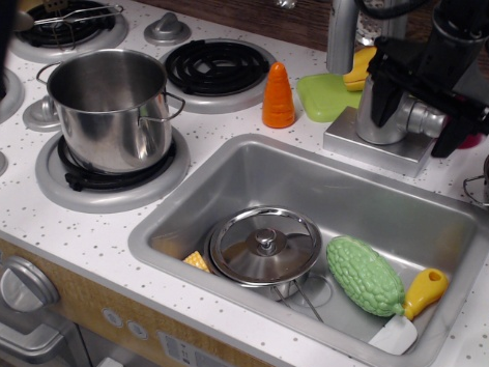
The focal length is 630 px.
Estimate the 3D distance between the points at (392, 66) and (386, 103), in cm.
2.7
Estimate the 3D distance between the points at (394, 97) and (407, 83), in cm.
2.8
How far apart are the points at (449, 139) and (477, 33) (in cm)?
8.6
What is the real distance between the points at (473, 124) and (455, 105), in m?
0.019
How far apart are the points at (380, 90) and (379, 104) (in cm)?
1.3
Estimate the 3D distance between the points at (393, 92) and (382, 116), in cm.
2.2
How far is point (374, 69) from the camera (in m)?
0.465
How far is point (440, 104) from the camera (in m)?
0.454
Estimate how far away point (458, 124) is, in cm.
44.6
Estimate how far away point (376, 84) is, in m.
0.461
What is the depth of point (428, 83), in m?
0.436
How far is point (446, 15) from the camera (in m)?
0.396
